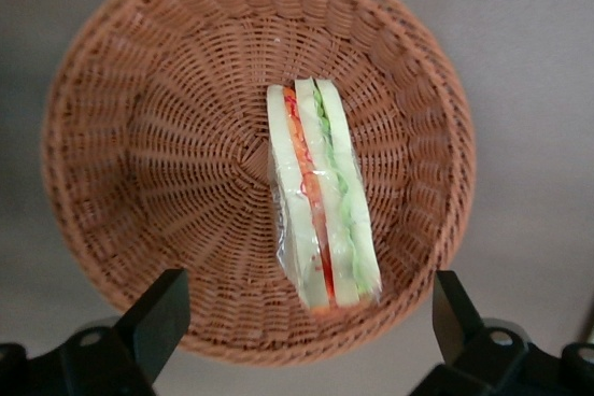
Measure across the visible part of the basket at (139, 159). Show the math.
True span ≈ 28.5 cm
Edge pixels: (73, 44), (447, 263)
Span in pixels = √((447 − 73)² + (263 − 44)²) = 433 px
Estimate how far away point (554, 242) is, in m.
0.349
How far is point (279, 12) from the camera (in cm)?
29.6
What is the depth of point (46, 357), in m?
0.104
